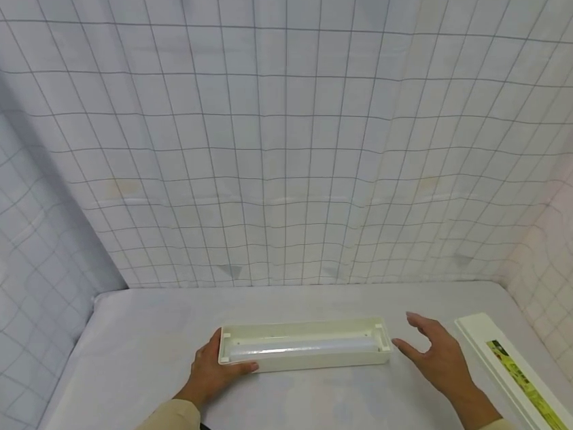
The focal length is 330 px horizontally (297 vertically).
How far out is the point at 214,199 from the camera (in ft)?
2.092

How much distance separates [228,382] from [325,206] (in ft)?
1.331

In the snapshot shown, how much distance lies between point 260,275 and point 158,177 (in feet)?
1.156

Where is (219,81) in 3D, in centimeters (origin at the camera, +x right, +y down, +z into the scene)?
(-9.9, -21.9, 49.4)

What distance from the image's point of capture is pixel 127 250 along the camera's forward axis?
0.715 metres

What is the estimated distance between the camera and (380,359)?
65.8 cm

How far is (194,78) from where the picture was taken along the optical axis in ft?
1.607

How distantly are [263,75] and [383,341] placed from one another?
60.9 centimetres

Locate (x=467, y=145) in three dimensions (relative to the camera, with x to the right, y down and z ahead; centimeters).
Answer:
(33.2, -14.2, 58.5)

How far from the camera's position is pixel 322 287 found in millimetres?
823

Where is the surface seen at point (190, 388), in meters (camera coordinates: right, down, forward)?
(-0.164, 0.330, 0.556)

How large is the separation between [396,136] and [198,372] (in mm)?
585

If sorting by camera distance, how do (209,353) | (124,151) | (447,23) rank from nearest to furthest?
1. (447,23)
2. (124,151)
3. (209,353)

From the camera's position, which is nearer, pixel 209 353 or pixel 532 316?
pixel 209 353

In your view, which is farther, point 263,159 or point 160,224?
point 160,224

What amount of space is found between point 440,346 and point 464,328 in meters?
0.252

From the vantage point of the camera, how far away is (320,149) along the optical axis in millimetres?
577

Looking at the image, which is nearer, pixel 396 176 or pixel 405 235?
pixel 396 176

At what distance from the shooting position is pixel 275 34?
0.456 meters

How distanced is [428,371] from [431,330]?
0.230 ft

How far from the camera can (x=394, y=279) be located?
84.5 cm

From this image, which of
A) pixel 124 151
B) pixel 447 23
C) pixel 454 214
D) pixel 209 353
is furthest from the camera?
pixel 454 214

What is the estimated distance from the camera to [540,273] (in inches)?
26.50
